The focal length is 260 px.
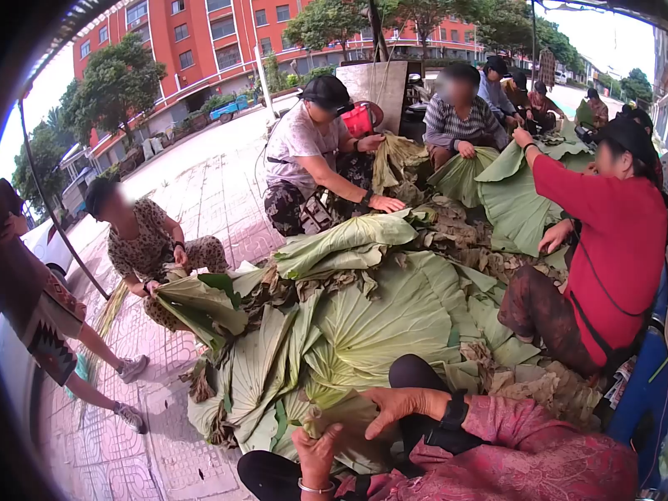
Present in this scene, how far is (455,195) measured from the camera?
4.559 feet

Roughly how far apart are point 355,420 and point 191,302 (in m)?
0.792

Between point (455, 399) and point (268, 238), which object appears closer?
point (455, 399)

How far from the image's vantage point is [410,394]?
0.339m

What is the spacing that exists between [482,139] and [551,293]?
120.0 cm

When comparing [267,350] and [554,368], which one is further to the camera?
[267,350]

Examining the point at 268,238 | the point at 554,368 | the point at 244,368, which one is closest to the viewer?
the point at 554,368

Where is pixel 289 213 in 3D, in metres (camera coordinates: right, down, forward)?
(-0.198, -0.162, 1.122)

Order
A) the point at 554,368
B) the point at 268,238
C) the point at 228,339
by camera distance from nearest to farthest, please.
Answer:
1. the point at 554,368
2. the point at 228,339
3. the point at 268,238

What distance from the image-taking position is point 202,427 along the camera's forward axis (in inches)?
31.20

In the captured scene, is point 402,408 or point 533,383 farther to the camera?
point 533,383

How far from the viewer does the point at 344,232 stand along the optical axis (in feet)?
2.782

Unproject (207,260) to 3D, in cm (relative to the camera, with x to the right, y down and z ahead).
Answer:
(-62.8, 4.2, 115.5)

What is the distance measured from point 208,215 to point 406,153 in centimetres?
195.1

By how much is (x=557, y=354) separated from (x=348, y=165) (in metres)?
1.277

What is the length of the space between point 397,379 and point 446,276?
45.8 centimetres

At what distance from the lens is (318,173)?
3.636 feet

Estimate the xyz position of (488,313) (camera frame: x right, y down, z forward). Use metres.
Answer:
(0.562, 0.233, 0.800)

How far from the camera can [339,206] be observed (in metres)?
1.623

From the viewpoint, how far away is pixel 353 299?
32.73 inches

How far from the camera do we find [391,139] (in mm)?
1073

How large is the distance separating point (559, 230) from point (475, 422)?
2.361 feet

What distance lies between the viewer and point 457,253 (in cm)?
88.6
